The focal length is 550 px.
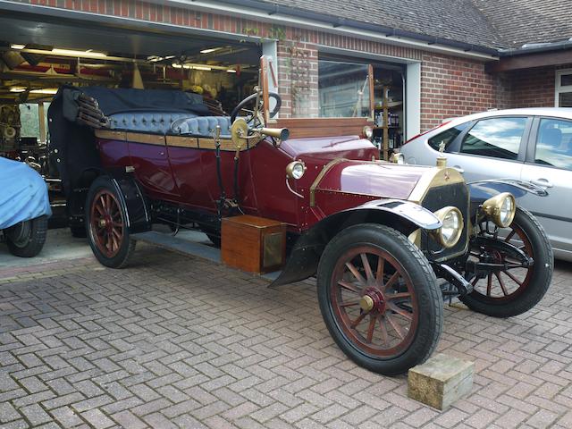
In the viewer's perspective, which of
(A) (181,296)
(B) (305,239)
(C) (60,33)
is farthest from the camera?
(C) (60,33)

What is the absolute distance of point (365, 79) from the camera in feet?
15.3

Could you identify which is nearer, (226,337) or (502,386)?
(502,386)

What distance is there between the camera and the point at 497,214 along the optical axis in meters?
3.59

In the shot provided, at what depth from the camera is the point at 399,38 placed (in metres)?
8.07

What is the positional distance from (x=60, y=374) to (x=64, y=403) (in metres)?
0.39

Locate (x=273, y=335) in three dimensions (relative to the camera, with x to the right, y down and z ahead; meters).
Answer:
(-0.09, 0.83, 3.78)

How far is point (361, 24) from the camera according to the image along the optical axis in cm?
744

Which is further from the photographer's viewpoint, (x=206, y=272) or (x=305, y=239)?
(x=206, y=272)

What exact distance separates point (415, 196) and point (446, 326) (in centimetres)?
119

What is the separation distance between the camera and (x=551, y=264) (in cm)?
369

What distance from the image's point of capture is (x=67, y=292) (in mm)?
4707

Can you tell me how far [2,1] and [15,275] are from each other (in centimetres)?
252

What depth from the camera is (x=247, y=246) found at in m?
3.87

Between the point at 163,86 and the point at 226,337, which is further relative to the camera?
the point at 163,86

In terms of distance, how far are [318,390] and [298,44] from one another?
5.32 metres

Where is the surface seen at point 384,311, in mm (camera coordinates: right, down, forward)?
(560, 550, 3135)

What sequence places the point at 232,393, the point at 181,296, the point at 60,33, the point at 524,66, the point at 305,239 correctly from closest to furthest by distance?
1. the point at 232,393
2. the point at 305,239
3. the point at 181,296
4. the point at 60,33
5. the point at 524,66

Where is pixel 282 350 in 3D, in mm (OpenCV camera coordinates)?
(-20, 867, 3518)

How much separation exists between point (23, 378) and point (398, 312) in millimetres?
2129

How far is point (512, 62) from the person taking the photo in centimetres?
980

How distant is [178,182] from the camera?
498cm

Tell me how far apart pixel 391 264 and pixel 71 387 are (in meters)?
1.86
